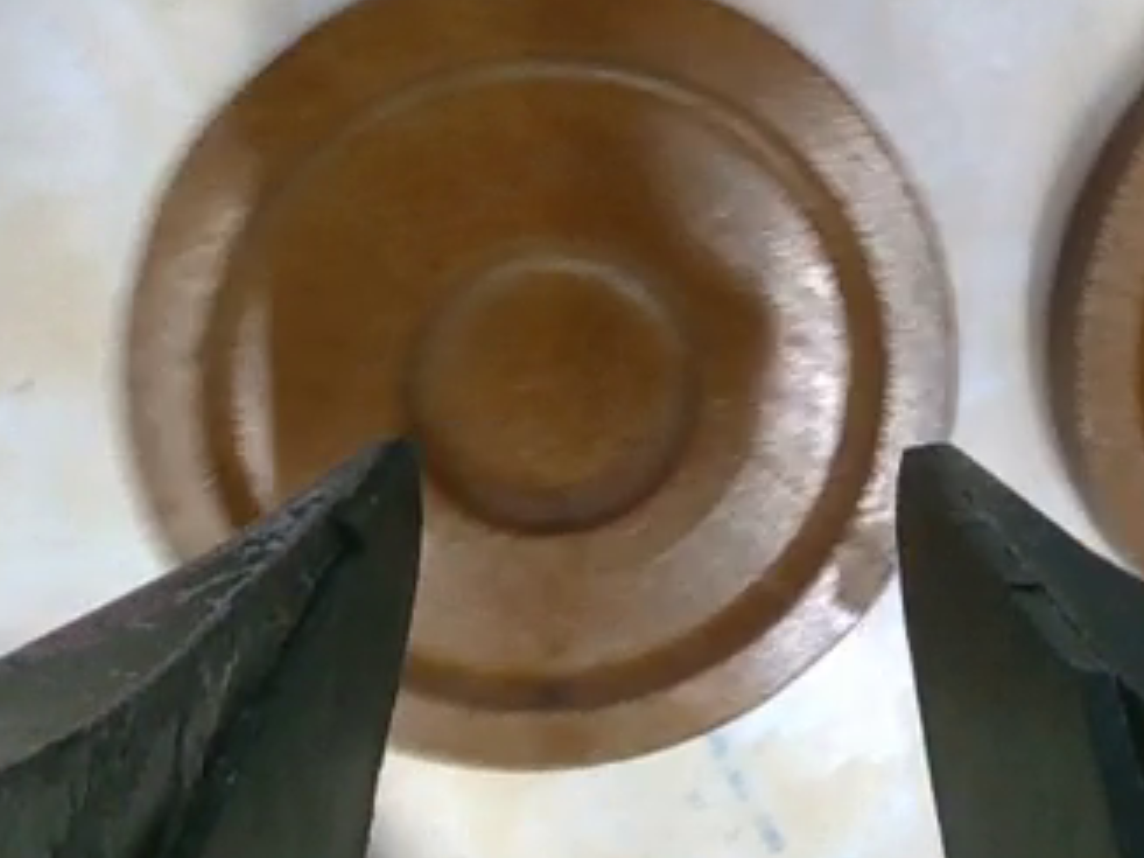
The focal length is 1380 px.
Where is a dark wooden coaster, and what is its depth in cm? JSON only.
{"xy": [537, 348], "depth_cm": 18.2}
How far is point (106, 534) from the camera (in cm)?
18.6
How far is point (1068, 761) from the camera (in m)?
0.084
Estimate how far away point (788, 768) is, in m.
0.208
